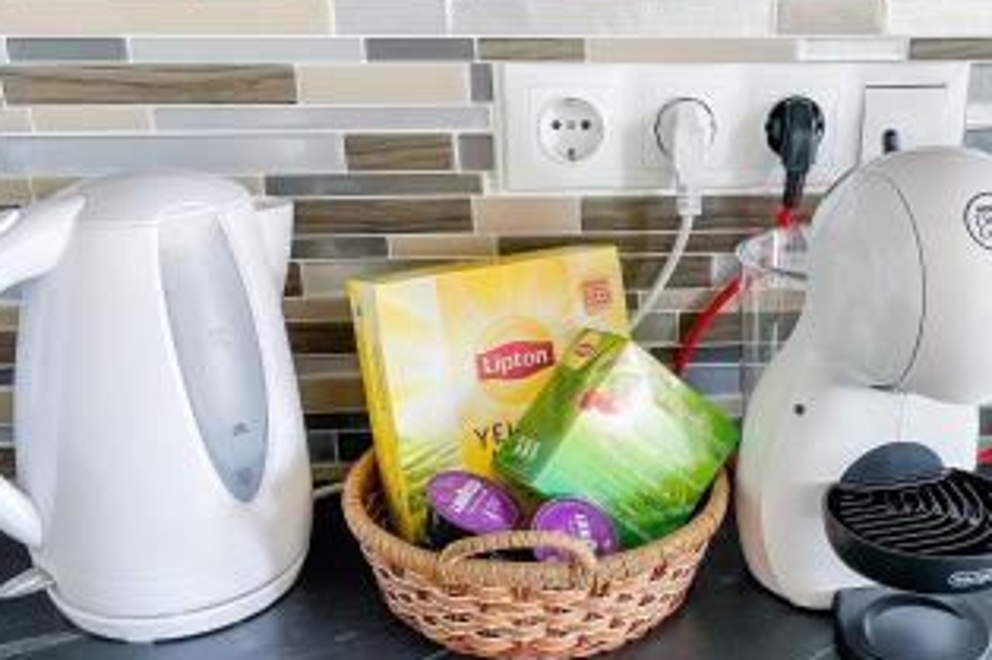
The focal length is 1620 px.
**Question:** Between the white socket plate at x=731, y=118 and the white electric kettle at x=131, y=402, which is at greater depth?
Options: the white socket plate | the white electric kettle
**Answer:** the white socket plate

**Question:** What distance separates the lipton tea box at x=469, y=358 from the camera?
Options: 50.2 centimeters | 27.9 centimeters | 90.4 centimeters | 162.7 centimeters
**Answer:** 90.4 centimeters

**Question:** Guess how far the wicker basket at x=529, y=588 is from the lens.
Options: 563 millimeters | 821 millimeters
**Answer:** 821 millimeters

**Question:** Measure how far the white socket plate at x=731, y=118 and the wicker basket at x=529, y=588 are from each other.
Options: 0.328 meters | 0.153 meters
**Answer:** 0.328 meters

